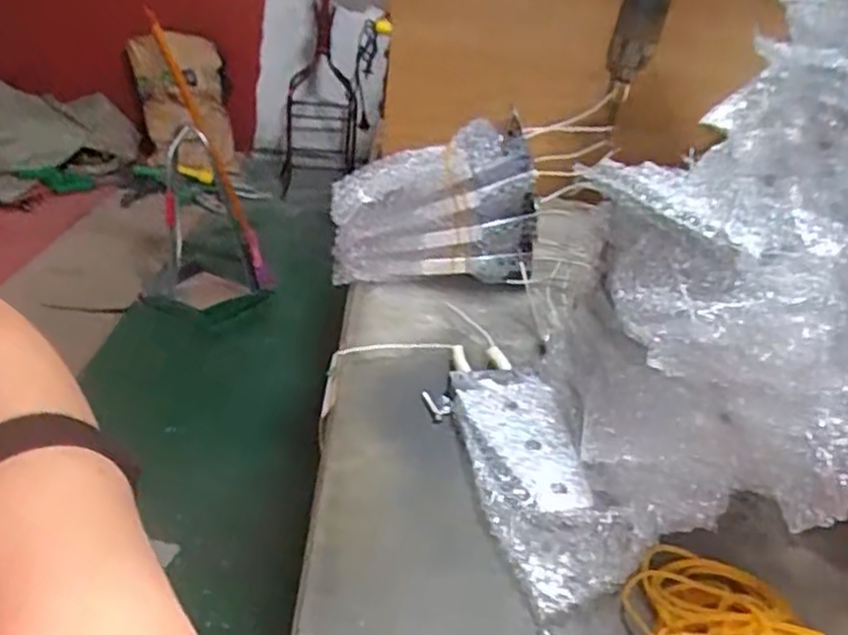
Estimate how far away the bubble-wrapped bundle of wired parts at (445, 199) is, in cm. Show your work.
Opposite edges: (332, 199), (533, 199)
Actual size ~ 16.6 cm
Apparent size = 533 - 332 = 201 px
Focal length ~ 710 px
Depth = focal length * actual size / apparent size = 710 * 16.6 / 201 = 58.6 cm
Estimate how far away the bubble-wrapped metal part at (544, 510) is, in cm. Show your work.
Opposite edges: (455, 371), (581, 605)
Actual size ~ 14.2 cm
Apparent size = sqrt((581 - 455)**2 + (605 - 371)**2) = 266 px
Depth = focal length * actual size / apparent size = 710 * 14.2 / 266 = 37.9 cm
